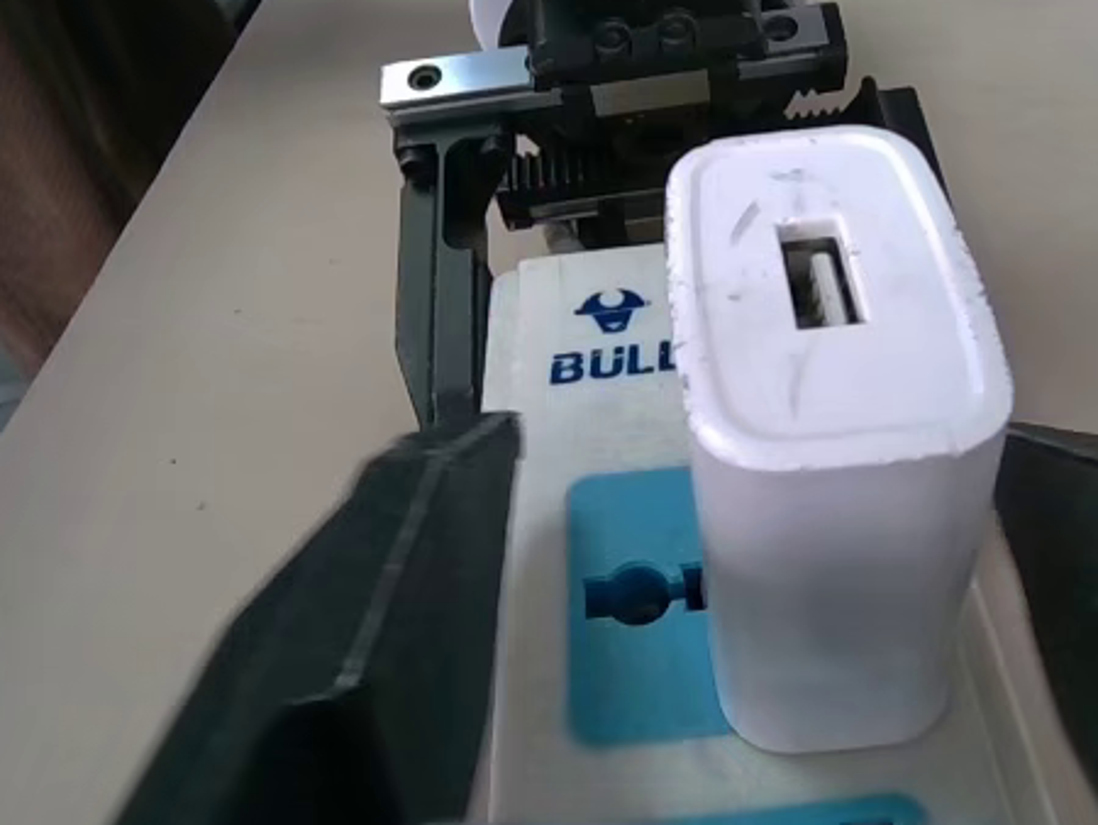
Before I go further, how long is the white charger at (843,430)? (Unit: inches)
Roughly 2.5 inches at its longest.
